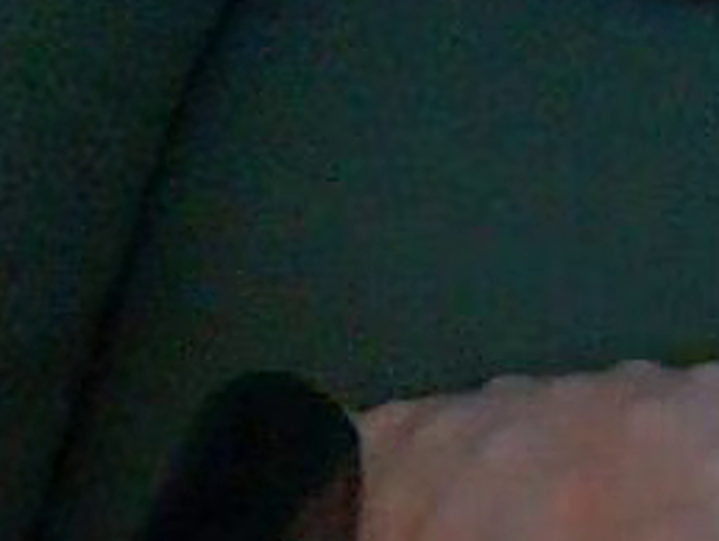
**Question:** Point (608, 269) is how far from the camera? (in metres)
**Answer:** 0.265 m

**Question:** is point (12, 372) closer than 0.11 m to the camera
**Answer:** nope

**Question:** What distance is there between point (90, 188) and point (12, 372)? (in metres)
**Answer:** 0.048 m

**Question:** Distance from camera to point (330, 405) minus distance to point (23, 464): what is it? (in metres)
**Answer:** -0.135 m

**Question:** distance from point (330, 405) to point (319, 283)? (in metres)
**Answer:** 0.176 m

